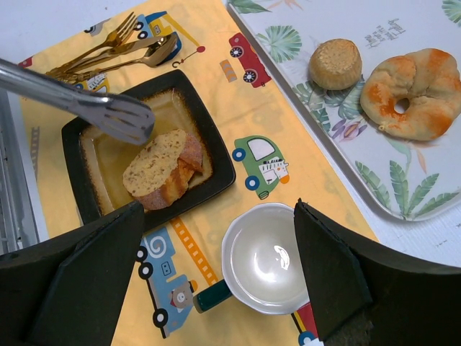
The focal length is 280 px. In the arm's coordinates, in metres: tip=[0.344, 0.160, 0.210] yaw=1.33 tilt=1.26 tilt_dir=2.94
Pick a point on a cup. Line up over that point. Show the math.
Cup: at (266, 260)
Spot straight below the gripper: (234, 235)
Offset right in the image ≈ 0.025 m
Offset up in the image ≈ -0.018 m
Image right, in the arm's axes = (cos(yaw), sin(yaw)) = (cos(1.33), sin(1.33)) = (0.238, 0.971)
Image up, in the arm's axes = (-sin(yaw), cos(yaw)) = (-0.971, 0.238)
Move = offset right × image right + offset up × image up = 0.025 × (0.238, 0.971) + (-0.018) × (-0.971, 0.238) = (0.023, 0.020) m
Target = tip + move = (0.344, 0.160) + (0.023, 0.020) = (0.367, 0.180) m
Length of the move = √(0.023² + 0.020²) = 0.030 m
Already lined up (within 0.02 m)? 0.030 ≥ 0.02, so no
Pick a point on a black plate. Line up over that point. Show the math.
Black plate: at (215, 148)
Spot straight below the gripper: (234, 235)
Offset right in the image ≈ -0.033 m
Offset up in the image ≈ 0.123 m
Image right, in the arm's axes = (cos(yaw), sin(yaw)) = (cos(1.33), sin(1.33)) = (0.238, 0.971)
Image up, in the arm's axes = (-sin(yaw), cos(yaw)) = (-0.971, 0.238)
Move = offset right × image right + offset up × image up = -0.033 × (0.238, 0.971) + 0.123 × (-0.971, 0.238) = (-0.127, -0.003) m
Target = tip + move = (0.344, 0.160) + (-0.127, -0.003) = (0.217, 0.157) m
Length of the move = √((-0.127)² + (-0.003)²) = 0.127 m
Already lined up (within 0.02 m)? 0.127 ≥ 0.02, so no
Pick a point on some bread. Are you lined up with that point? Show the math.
Bread: at (162, 169)
Spot straight below the gripper: (234, 235)
Offset right in the image ≈ -0.093 m
Offset up in the image ≈ 0.090 m
Image right, in the arm's axes = (cos(yaw), sin(yaw)) = (cos(1.33), sin(1.33)) = (0.238, 0.971)
Image up, in the arm's axes = (-sin(yaw), cos(yaw)) = (-0.971, 0.238)
Move = offset right × image right + offset up × image up = -0.093 × (0.238, 0.971) + 0.090 × (-0.971, 0.238) = (-0.110, -0.069) m
Target = tip + move = (0.344, 0.160) + (-0.110, -0.069) = (0.234, 0.091) m
Length of the move = √((-0.110)² + (-0.069)²) = 0.130 m
Lined up (within 0.02 m)? 0.130 ≥ 0.02, so no
